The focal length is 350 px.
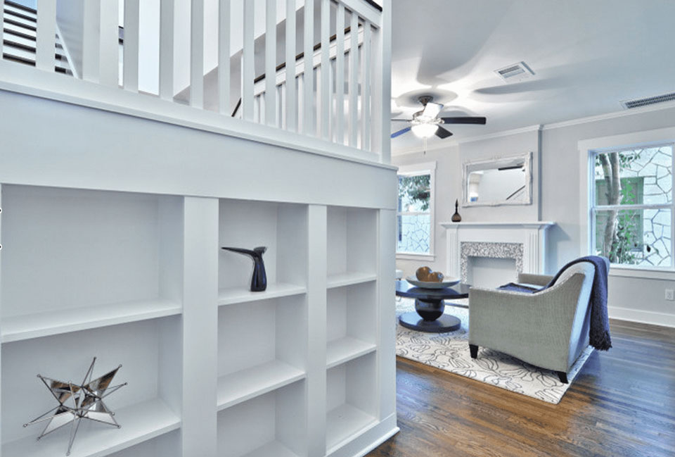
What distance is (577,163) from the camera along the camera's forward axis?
4586 mm

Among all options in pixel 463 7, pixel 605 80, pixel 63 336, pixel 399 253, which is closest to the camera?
pixel 63 336

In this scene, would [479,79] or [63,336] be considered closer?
[63,336]

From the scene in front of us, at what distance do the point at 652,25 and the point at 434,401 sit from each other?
303cm

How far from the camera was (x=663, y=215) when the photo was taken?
4121mm

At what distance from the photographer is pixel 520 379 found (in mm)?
2578

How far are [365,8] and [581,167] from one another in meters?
4.10

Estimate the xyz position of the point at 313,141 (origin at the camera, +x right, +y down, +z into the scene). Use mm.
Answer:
(-113, -401, 1618)

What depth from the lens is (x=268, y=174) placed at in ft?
4.52

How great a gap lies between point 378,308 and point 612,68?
10.3 feet

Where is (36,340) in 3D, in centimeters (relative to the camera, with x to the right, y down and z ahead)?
(-90, 33, 104)

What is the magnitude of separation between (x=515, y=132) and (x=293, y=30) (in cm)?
451

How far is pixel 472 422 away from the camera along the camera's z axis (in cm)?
204

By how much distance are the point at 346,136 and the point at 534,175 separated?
269cm

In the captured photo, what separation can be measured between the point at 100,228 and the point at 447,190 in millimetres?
5466

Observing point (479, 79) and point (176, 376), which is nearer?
point (176, 376)

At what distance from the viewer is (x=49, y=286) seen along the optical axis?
105cm

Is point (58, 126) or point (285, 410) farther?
point (285, 410)

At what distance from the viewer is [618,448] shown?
1.79 metres

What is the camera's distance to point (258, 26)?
2.62 m

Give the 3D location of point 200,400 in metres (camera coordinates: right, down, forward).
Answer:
(-0.47, 0.59, 1.19)

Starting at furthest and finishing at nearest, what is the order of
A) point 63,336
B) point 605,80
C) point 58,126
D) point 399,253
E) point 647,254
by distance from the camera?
point 399,253 → point 647,254 → point 605,80 → point 63,336 → point 58,126

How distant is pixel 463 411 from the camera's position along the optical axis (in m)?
2.16
